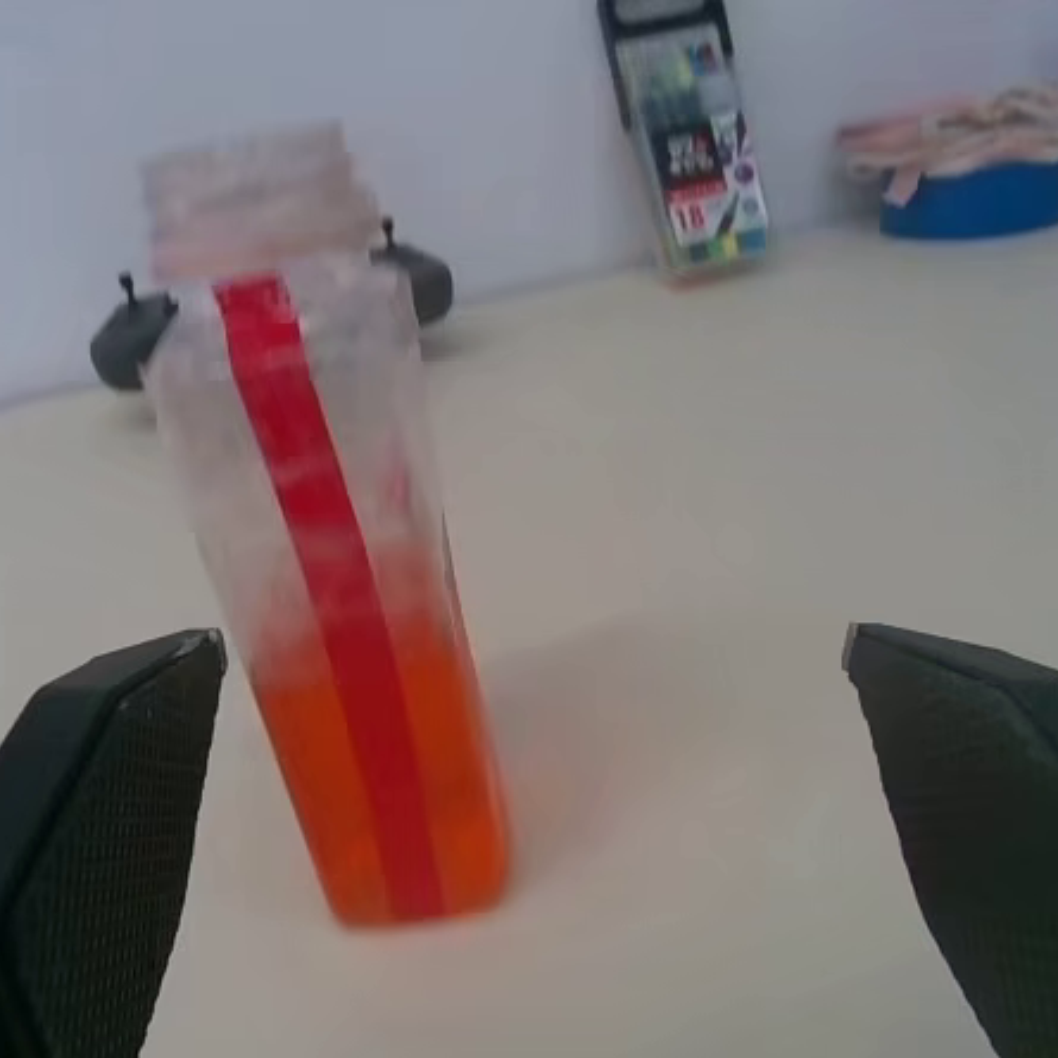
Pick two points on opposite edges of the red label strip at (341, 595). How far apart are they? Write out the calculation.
True size ≈ 1.2 cm
Endpoints: (313, 604), (377, 585)
Apparent size = √((377 − 313)² + (604 − 585)²) = 67 px
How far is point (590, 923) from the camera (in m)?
0.201
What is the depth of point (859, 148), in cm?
62.4
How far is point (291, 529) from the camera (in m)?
0.156
